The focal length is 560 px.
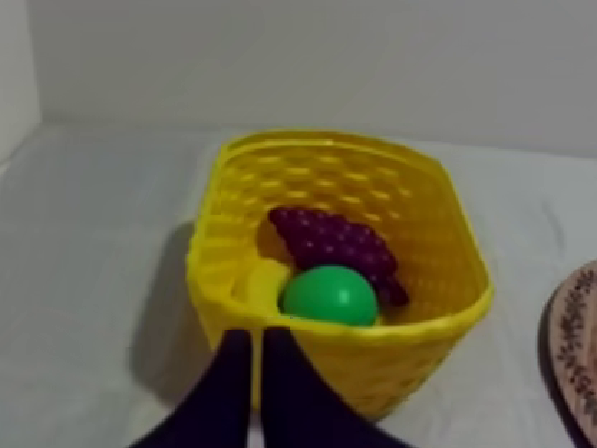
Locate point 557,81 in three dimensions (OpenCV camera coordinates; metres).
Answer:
(0.344, -0.184, 0.657)

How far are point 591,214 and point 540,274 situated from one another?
15.7 cm

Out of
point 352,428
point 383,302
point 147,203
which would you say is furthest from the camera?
point 147,203

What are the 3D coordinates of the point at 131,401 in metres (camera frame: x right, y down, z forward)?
(-0.113, 0.123, 0.357)

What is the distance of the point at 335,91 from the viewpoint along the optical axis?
26.81 inches

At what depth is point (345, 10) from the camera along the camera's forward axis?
625mm

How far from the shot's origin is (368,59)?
65.7cm

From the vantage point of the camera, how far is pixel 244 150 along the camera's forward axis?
0.456 meters

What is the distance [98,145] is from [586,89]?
2.115ft

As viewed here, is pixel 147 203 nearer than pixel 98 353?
No

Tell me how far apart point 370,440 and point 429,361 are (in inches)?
9.76

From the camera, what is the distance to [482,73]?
2.163 feet

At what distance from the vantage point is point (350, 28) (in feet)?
2.088

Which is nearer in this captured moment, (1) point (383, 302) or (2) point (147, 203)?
(1) point (383, 302)

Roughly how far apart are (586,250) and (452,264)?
0.235 meters

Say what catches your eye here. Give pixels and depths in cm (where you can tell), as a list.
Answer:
- basket (336, 372)
- pear (329, 295): 38.4 cm

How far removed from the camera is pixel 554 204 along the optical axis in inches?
23.27

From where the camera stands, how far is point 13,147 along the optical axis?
629 mm
